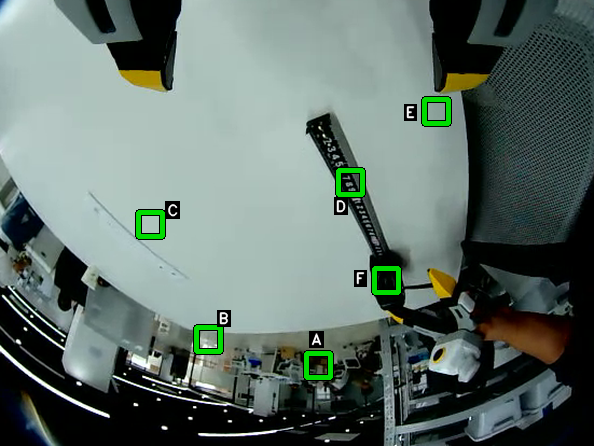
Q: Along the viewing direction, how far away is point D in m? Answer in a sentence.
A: The range from the camera to point D is 0.242 m.
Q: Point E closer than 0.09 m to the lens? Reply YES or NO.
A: NO
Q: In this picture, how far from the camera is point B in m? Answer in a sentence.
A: Relative to the camera, point B sits at a depth of 4.087 m.
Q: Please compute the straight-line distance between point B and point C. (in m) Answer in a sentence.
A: The distance separating point B and point C is roughly 4.772 m.
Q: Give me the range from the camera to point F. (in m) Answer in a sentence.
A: Point F lies at roughly 0.341 m from the camera.
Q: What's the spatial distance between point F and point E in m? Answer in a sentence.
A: Measured in 3D, the distance from point F to point E is 0.262 m.
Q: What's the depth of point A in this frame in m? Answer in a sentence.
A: The camera sees point A at a depth of 4.531 m.
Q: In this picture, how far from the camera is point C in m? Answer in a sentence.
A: By my estimate, point C is 0.333 m from the camera.
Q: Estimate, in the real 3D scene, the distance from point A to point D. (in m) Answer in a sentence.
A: The actual distance between point A and point D is close to 5.473 m.
